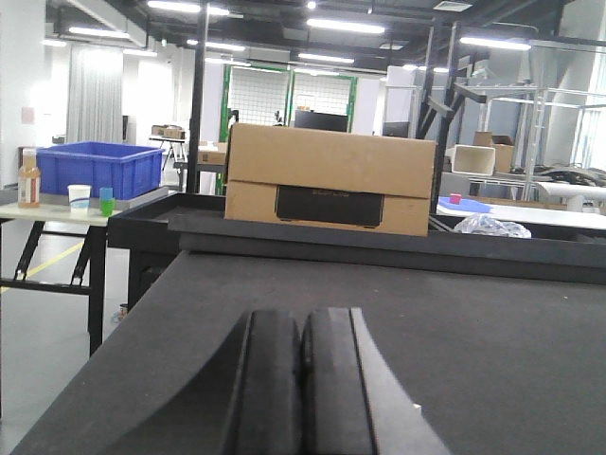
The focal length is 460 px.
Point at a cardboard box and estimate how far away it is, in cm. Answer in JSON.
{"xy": [294, 175], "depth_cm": 104.4}
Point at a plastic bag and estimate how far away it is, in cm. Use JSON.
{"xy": [480, 223], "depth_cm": 189.7}
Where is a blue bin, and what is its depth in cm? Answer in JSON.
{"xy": [125, 168], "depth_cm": 162.9}
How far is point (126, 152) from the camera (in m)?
2.01
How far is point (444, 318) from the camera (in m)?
0.77
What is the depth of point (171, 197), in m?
1.87
